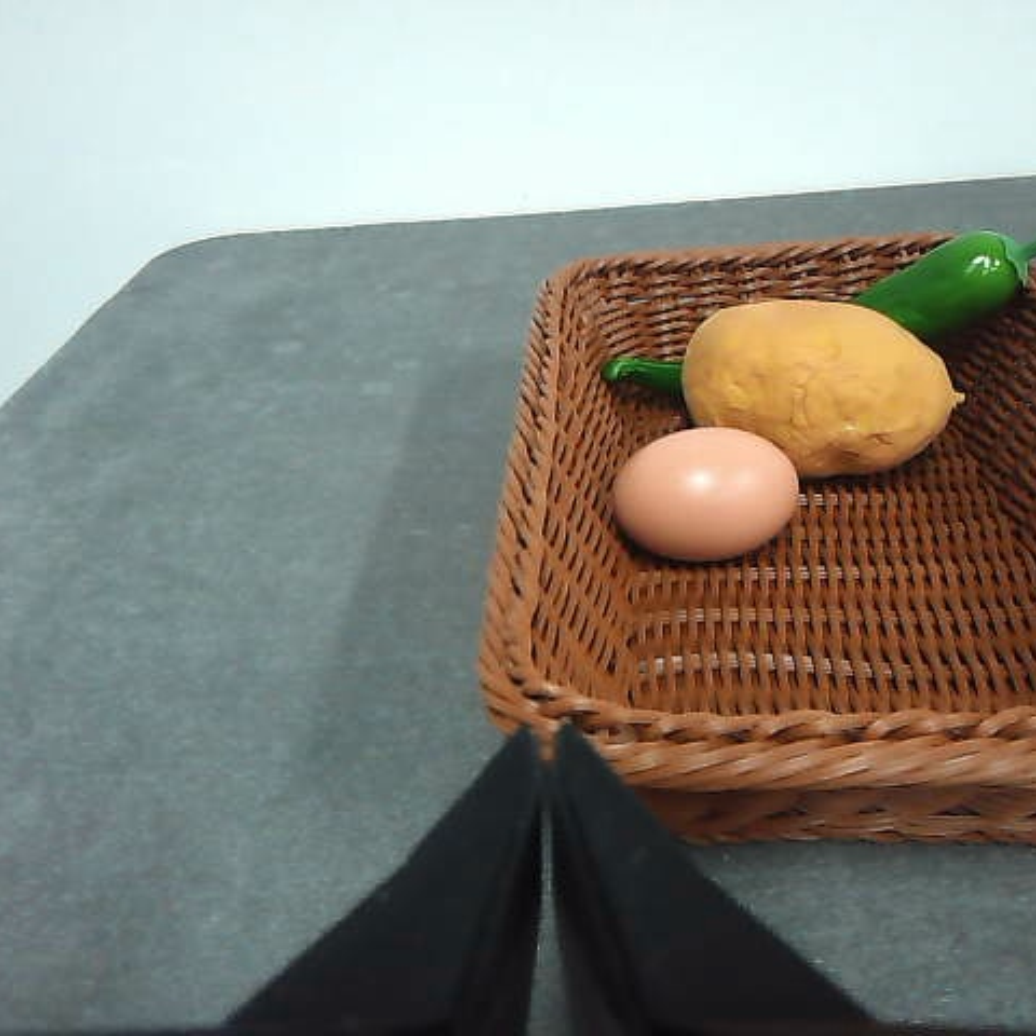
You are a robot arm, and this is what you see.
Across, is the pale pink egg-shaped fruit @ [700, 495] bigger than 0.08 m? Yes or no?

No.

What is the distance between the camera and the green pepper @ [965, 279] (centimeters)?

~36.6 cm.

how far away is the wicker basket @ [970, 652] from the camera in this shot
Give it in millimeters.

~285 mm.

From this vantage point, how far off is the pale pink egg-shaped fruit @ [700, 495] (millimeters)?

~304 mm.

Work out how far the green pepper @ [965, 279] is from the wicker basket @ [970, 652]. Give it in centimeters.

~15.5 cm.

